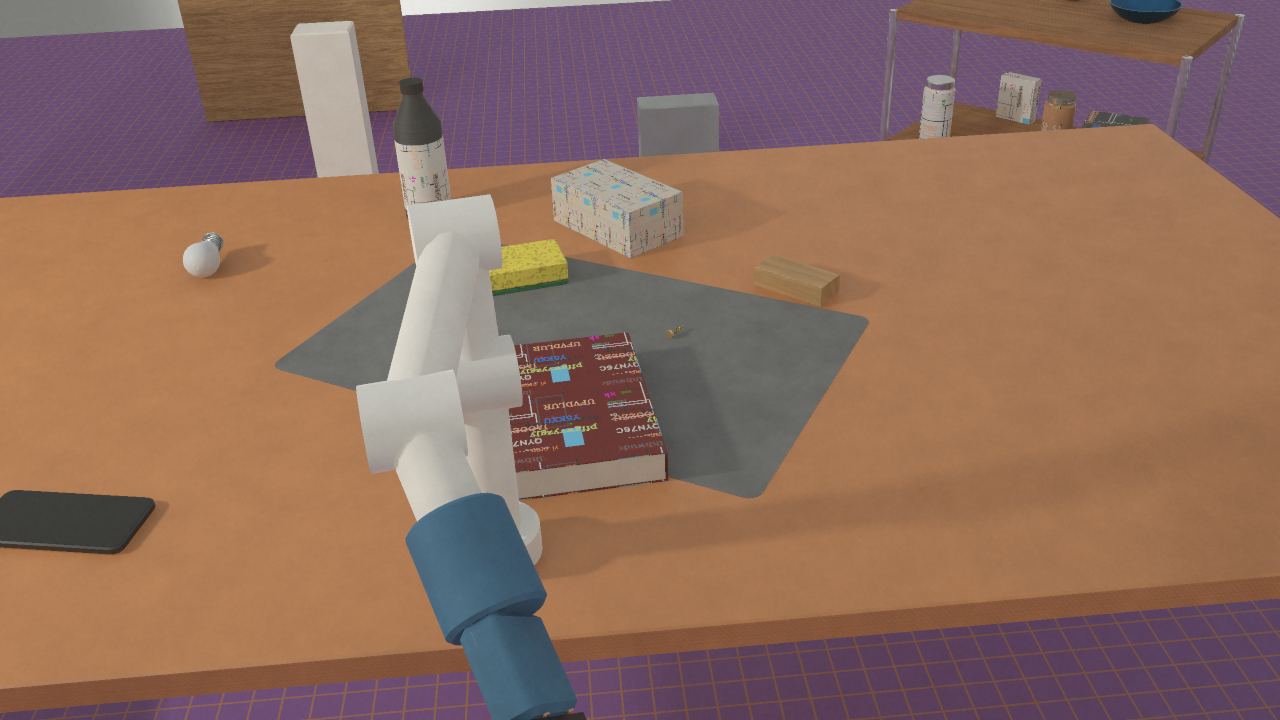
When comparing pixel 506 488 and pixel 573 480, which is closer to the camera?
pixel 506 488

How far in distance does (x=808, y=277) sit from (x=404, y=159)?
560 mm

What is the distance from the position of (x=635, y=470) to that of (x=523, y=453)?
0.103m

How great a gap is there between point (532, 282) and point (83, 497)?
545 mm

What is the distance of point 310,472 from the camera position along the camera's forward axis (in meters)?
1.077

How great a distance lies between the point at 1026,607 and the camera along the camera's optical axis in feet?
2.999

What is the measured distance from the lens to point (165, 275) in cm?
143.6

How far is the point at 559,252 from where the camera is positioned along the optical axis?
1384 millimetres

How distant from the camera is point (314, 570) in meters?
0.961

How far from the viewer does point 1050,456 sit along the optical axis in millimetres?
1061

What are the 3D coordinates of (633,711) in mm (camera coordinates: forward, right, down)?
(1833, -10, 566)

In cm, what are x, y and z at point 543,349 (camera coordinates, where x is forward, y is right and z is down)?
(119.0, -10.1, -1.1)

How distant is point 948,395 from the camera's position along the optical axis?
115.2 centimetres

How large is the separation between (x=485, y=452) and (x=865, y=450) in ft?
1.264

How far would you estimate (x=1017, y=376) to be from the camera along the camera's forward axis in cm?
117.7

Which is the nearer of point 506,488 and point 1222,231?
point 506,488

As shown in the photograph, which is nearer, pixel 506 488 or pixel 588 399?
pixel 506 488
